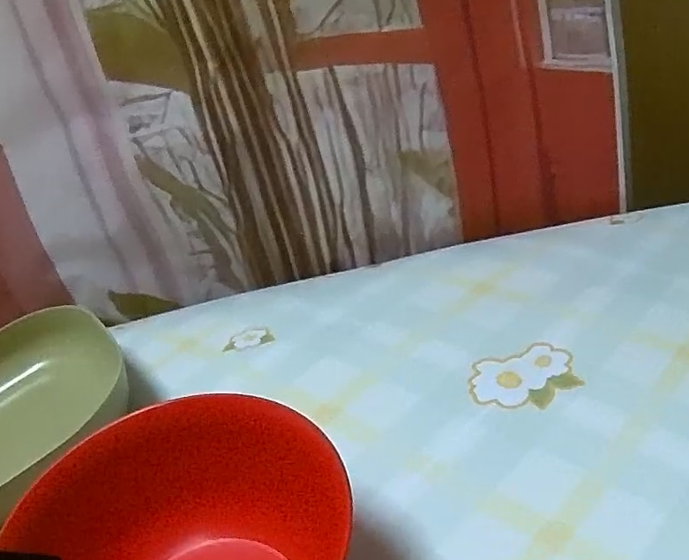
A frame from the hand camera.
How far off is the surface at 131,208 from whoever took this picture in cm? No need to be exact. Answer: 42
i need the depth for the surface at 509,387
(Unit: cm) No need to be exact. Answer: 25
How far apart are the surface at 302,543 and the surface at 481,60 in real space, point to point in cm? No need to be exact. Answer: 29
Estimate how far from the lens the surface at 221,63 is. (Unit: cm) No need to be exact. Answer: 37
